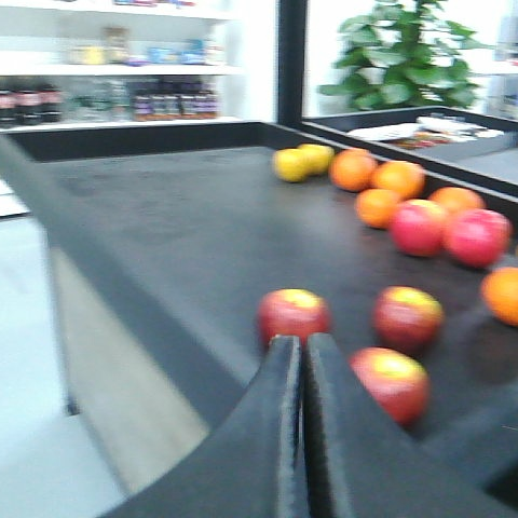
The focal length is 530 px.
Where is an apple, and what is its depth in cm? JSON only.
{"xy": [392, 377], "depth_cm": 45.7}
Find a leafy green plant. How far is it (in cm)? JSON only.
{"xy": [401, 59], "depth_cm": 281.6}
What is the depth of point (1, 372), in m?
1.606
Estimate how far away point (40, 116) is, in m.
2.828
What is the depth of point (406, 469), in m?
0.069
